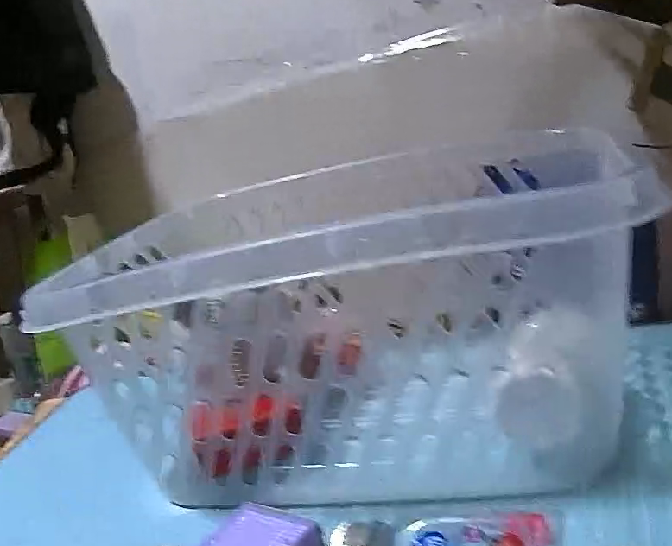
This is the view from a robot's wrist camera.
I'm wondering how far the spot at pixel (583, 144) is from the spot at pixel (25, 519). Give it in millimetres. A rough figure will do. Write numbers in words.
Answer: three hundred ninety-one millimetres
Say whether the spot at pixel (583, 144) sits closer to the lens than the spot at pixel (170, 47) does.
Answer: yes
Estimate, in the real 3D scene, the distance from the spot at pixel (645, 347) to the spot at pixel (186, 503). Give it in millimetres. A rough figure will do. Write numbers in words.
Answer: two hundred seventy millimetres
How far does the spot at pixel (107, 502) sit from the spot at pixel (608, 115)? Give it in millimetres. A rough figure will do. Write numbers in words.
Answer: eight hundred seventy-five millimetres
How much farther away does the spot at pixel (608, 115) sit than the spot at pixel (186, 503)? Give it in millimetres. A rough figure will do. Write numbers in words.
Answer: six hundred one millimetres
